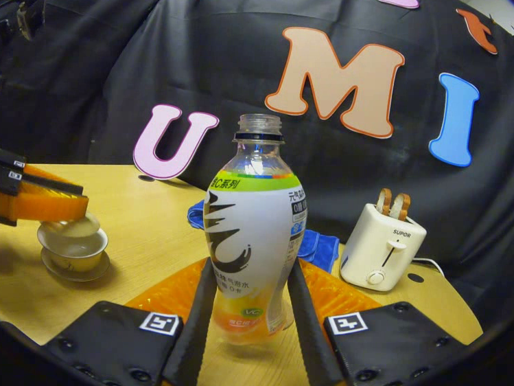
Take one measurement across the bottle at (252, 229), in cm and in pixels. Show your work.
True span ≈ 5.6 cm
Edges: (204, 229), (305, 229)
Span in pixels = 305 - 204 = 101 px
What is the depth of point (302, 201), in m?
0.118
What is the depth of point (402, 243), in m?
0.316
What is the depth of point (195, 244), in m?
0.399
